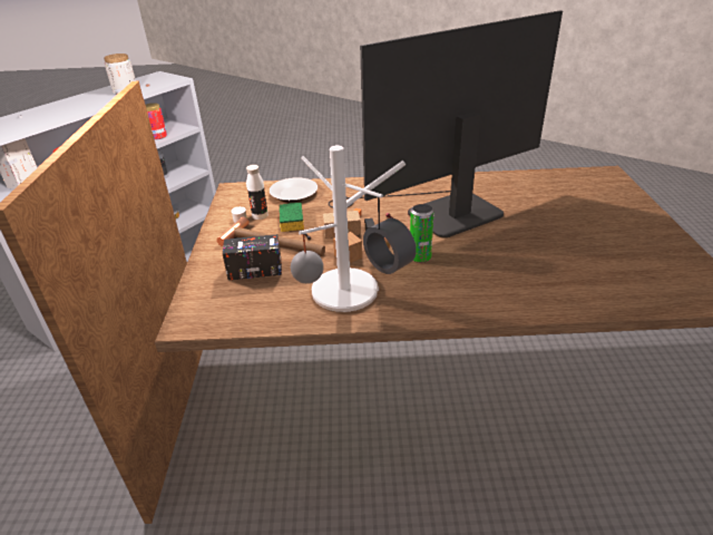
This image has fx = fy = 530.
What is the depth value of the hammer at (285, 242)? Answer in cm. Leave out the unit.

132

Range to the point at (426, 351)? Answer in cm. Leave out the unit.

193

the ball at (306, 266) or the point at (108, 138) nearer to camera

ball at (306, 266)

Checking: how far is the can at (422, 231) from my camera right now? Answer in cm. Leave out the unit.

121

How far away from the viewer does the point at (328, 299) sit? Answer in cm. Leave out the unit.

114

